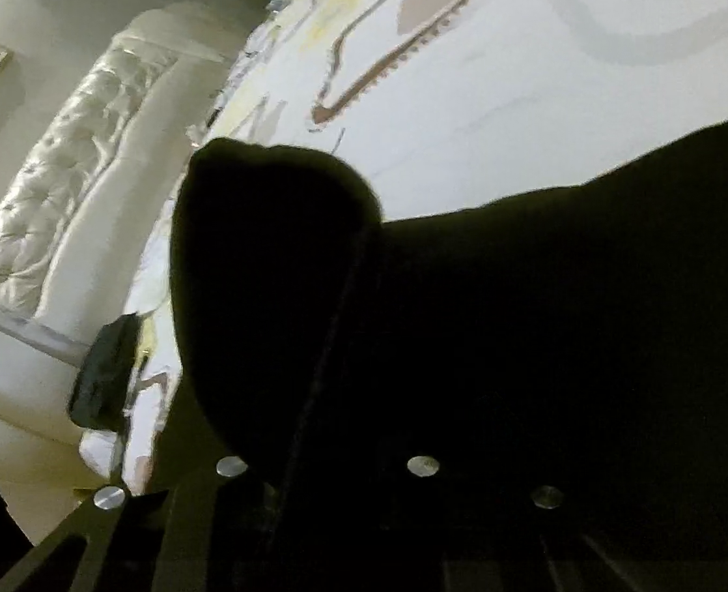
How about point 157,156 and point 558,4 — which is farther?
point 157,156

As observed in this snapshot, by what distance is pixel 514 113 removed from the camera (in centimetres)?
19.2

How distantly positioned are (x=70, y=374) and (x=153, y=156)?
0.760 meters

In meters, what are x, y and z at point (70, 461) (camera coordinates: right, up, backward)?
(-0.810, -0.477, -0.820)

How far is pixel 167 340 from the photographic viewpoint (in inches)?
22.06

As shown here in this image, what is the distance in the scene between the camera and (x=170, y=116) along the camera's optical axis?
3.968ft

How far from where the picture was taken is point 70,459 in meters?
0.821

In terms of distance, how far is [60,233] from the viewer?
954mm

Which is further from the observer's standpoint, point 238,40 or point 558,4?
point 238,40

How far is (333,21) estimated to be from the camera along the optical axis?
0.597m

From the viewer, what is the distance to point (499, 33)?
225mm

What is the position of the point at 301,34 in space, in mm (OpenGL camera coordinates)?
(-136, 613, -781)

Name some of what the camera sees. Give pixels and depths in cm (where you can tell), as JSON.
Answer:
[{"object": "white tufted headboard", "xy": [56, 233], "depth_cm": 94.6}, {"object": "pants", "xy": [264, 259]}]

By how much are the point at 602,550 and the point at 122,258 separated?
1253 millimetres

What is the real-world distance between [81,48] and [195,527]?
7.178ft

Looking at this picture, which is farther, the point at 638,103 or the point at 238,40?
the point at 238,40

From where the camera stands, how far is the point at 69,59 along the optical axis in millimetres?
1243

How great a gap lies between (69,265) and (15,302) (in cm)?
20.9
